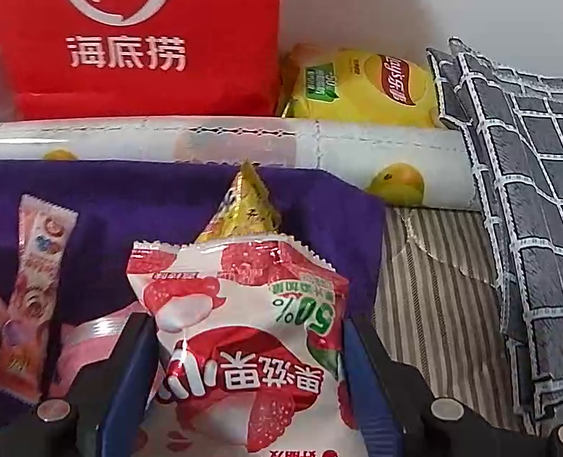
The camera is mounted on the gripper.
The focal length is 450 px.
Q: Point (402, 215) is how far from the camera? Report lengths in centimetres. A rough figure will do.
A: 34 centimetres.
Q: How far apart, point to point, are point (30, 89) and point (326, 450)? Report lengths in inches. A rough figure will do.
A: 14 inches.
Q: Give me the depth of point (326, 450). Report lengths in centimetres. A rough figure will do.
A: 10 centimetres.
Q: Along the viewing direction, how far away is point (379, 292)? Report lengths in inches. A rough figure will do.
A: 11 inches.
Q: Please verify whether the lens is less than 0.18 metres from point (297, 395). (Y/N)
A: Y.
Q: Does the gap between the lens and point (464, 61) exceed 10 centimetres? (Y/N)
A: Y.
